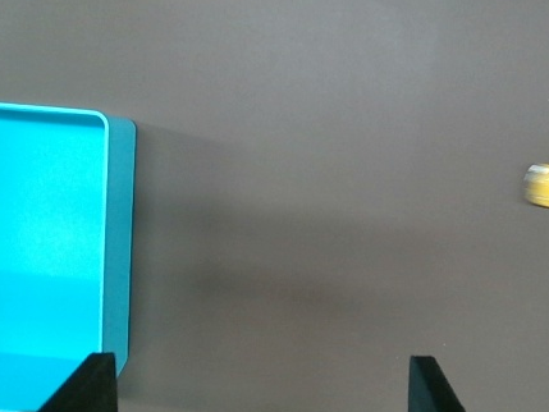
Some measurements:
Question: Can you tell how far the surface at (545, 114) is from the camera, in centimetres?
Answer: Looks like 54.3 cm.

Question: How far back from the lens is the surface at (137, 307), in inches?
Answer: Estimated at 24.4 in.

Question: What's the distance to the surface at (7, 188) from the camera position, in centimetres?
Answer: The depth is 59.9 cm.

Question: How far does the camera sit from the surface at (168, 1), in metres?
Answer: Roughly 0.549 m.

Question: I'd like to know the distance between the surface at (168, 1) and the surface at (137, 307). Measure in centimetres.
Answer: Just about 36.3 cm.

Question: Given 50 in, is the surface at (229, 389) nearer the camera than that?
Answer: yes

